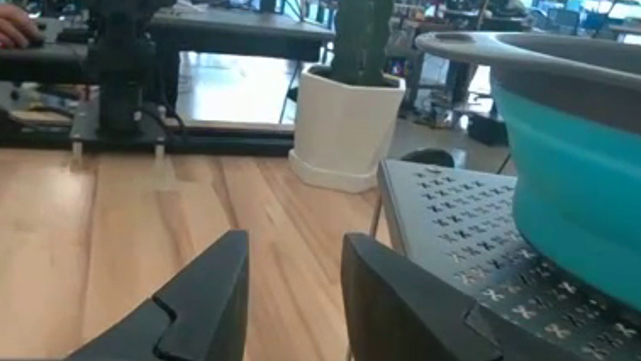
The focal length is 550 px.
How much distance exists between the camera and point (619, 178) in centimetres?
16.5

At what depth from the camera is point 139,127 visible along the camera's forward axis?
0.738 metres

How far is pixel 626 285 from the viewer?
0.603 ft

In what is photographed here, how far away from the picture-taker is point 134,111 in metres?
0.714

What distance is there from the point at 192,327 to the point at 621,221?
0.149 meters

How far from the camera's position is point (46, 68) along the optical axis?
0.989 metres

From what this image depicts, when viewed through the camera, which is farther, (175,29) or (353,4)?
(175,29)

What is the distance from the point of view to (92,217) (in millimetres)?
532

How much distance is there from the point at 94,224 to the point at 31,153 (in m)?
0.224

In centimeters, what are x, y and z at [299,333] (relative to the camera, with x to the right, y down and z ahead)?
(-1.7, 11.5, 42.2)

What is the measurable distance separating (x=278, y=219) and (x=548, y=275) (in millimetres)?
399

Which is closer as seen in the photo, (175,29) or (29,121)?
(29,121)

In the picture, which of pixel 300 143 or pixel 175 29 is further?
pixel 175 29

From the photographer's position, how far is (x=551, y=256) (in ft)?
0.669

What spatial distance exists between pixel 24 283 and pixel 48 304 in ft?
0.120

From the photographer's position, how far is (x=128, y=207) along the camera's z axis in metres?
0.566

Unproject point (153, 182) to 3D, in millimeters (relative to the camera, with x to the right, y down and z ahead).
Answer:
(-201, 2, 640)

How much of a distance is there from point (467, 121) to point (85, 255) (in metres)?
4.523

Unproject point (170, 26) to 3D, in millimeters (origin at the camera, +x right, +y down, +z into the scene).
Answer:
(-299, -307, 1054)

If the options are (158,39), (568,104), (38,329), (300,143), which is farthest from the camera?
(158,39)

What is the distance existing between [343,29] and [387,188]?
1.417 ft

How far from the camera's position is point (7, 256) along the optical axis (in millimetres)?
441

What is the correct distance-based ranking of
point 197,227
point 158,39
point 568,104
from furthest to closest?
point 158,39 → point 197,227 → point 568,104
